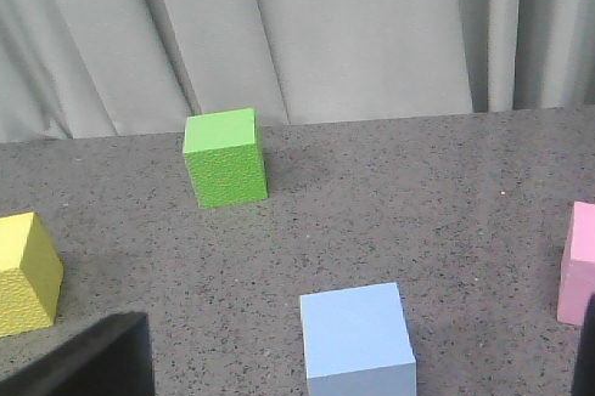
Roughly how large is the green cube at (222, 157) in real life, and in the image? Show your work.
Real size ≈ 8.1 cm
Opposite edges: (216, 113), (230, 204)
Size in the image = √((230 - 216)² + (204 - 113)²) = 92 px
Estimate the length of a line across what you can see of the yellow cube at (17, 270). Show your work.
Real size ≈ 8.3 cm
Opposite edges: (17, 215), (17, 332)
Size in the image = 332 - 215 = 117 px
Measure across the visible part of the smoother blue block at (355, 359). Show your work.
Real size ≈ 5.6 cm
Opposite edges: (306, 367), (411, 352)
Size in the image = √((411 - 306)² + (367 - 352)²) = 106 px
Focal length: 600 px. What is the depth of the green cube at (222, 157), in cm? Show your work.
Distance from the camera = focal length · real size / size in the image = 600 · 8.1 / 92 = 52.8 cm
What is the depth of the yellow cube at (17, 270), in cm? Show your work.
Distance from the camera = focal length · real size / size in the image = 600 · 8.3 / 117 = 42.6 cm
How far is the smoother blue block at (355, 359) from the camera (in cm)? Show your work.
Distance from the camera = focal length · real size / size in the image = 600 · 5.6 / 106 = 31.7 cm
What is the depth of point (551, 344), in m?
0.391
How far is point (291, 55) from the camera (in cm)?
60.2
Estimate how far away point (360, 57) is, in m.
0.598
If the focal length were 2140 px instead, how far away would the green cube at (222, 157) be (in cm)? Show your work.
Distance from the camera = focal length · real size / size in the image = 2140 · 8.1 / 92 = 188.4 cm
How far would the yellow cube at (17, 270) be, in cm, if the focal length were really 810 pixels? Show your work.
Distance from the camera = focal length · real size / size in the image = 810 · 8.3 / 117 = 57.5 cm
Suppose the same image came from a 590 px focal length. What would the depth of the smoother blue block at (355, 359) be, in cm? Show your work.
Distance from the camera = focal length · real size / size in the image = 590 · 5.6 / 106 = 31.2 cm
